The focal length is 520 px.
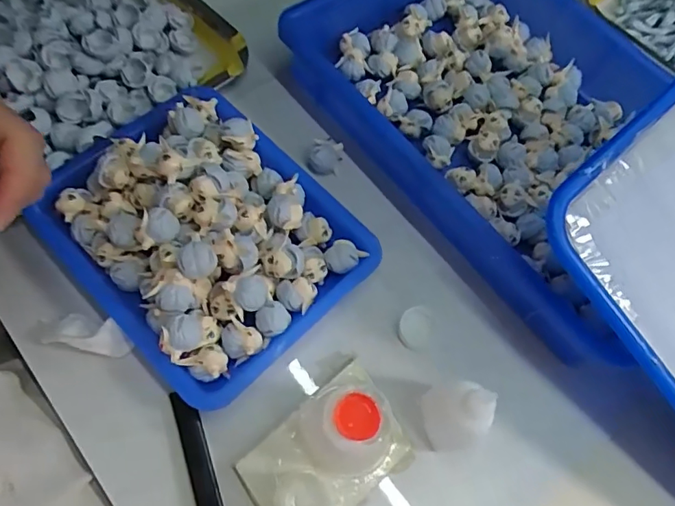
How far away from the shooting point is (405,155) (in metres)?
0.386

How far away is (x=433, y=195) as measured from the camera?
389 millimetres

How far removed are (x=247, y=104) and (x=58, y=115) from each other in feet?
0.507

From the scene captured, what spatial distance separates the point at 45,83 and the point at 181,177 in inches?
5.37

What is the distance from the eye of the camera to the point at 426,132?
0.446 meters

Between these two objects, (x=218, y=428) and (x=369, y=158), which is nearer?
(x=218, y=428)

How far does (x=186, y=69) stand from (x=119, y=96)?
0.198 ft

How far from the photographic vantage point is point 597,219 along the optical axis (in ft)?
1.027

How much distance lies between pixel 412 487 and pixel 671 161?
0.892ft

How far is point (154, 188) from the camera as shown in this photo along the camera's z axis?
0.362 meters

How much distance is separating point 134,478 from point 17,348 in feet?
0.389

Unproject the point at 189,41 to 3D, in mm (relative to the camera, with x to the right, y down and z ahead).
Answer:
(-129, -185, 453)

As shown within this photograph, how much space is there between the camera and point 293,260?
13.92 inches

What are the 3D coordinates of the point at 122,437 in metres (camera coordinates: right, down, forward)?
(-0.140, 0.119, 0.336)

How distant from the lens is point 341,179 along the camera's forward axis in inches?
17.22

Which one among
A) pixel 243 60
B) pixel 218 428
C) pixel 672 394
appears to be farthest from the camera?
pixel 243 60

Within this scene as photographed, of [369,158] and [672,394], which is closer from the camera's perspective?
[672,394]

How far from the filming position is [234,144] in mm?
387

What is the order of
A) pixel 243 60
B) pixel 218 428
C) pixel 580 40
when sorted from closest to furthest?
pixel 218 428 → pixel 243 60 → pixel 580 40

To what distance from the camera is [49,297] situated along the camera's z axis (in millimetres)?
363

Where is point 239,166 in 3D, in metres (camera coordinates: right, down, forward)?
(-0.071, -0.063, 0.378)

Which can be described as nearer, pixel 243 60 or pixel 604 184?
pixel 604 184

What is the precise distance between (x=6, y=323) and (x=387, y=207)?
293 millimetres
